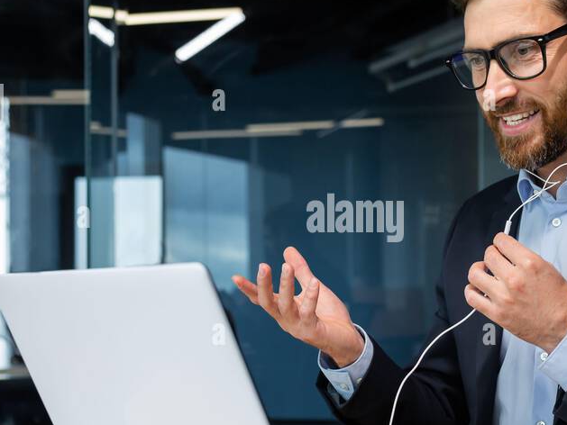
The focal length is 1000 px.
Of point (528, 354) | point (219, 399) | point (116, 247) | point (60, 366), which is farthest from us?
point (116, 247)

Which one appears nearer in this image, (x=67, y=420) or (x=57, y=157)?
(x=67, y=420)

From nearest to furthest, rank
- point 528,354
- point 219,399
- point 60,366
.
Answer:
point 219,399, point 60,366, point 528,354

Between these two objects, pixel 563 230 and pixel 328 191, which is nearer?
pixel 563 230

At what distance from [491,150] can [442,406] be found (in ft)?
7.11

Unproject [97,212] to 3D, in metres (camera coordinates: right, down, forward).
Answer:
(-0.71, 0.00, 3.90)

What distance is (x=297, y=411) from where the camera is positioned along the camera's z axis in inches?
154

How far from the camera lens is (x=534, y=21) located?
172 centimetres

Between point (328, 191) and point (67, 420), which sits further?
point (328, 191)

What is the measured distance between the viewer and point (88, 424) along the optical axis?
1102 mm

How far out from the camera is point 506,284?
1.30 meters

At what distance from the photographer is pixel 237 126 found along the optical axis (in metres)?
4.03

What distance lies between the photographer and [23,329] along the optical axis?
1.14 m

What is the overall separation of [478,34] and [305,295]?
0.61m

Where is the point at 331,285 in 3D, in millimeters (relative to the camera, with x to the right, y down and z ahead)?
(190, 292, 3942)

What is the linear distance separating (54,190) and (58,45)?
60cm

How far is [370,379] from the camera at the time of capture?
5.26ft

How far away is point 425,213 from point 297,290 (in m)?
0.59

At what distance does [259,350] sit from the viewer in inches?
156

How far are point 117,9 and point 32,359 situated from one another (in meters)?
3.05

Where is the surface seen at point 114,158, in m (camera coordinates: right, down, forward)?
(-0.66, -0.21, 3.96)

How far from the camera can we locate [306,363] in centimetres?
392

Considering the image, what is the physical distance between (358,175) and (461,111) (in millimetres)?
473
